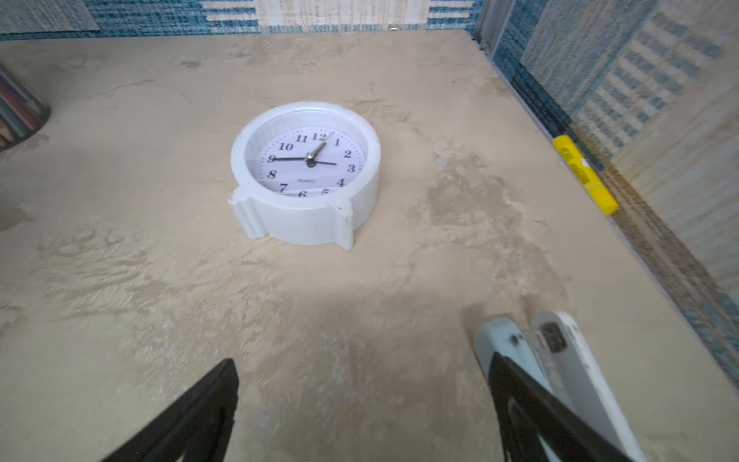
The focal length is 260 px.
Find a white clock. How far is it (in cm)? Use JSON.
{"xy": [306, 151], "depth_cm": 20.8}
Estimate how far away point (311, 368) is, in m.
0.148
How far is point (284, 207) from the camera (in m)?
0.161
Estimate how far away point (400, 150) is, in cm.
25.0
